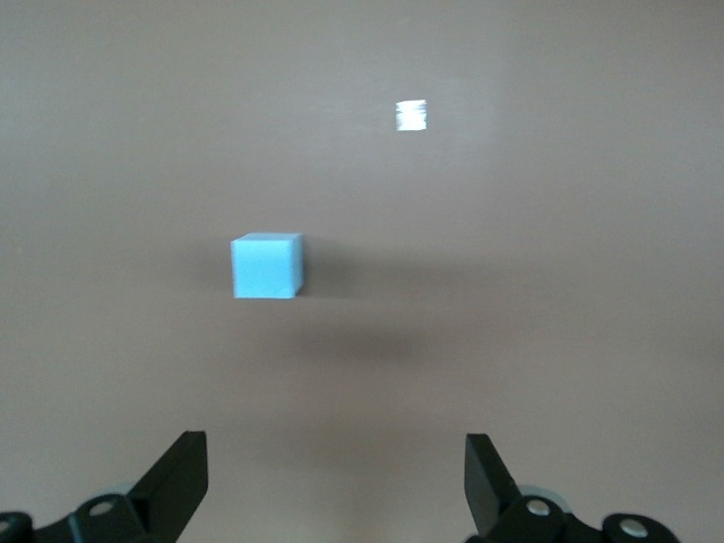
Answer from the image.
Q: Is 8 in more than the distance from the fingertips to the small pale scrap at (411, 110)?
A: No
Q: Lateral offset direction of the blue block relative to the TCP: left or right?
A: left
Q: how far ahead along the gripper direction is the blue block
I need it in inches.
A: 11.3
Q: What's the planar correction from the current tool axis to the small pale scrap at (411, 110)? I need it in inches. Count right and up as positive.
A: 2.3, 8.3
